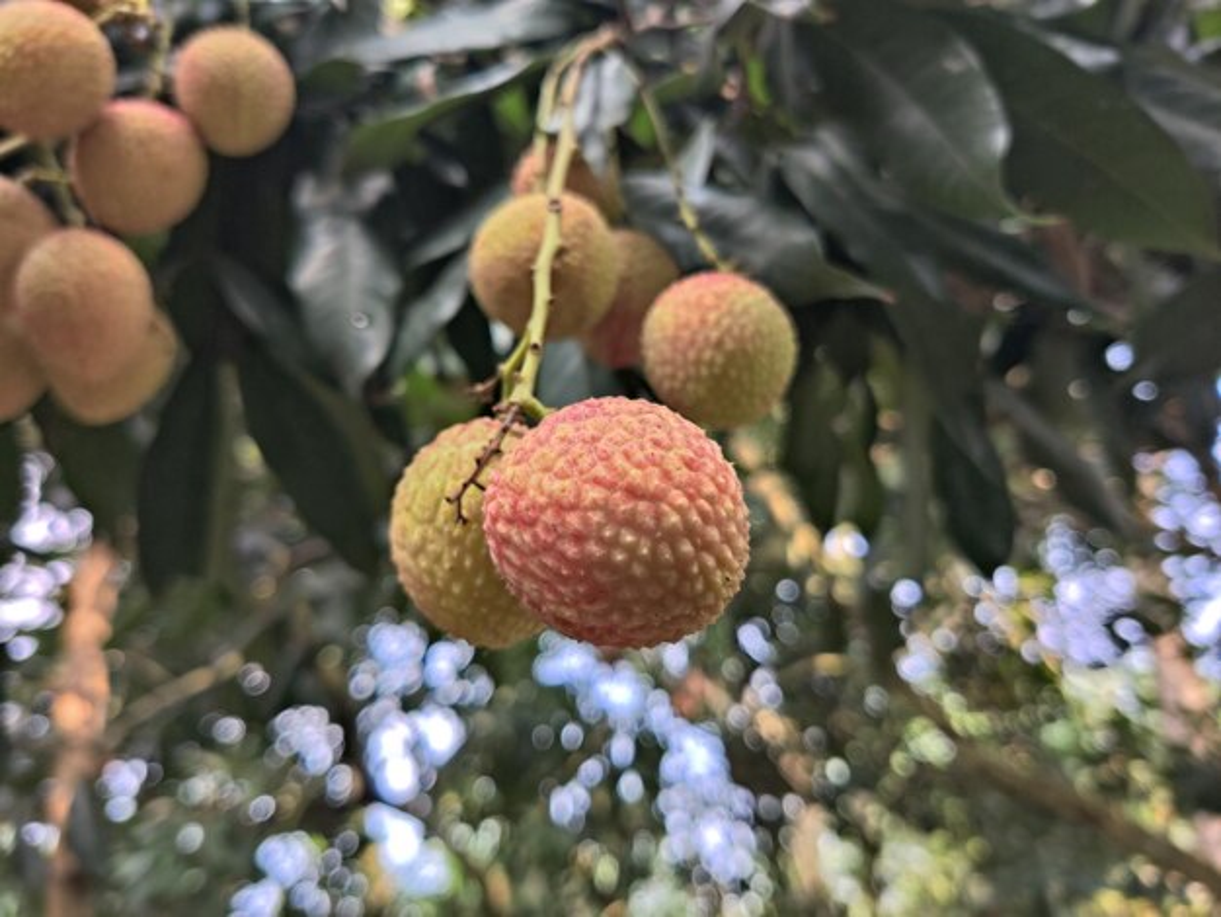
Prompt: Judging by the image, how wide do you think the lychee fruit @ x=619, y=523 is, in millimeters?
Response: 31 mm

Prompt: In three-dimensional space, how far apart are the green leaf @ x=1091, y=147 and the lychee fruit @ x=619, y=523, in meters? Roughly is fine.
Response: 0.17 m

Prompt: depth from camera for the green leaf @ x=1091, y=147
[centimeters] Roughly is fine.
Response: 35 cm

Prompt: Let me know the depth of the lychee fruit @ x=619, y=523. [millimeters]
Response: 219 mm

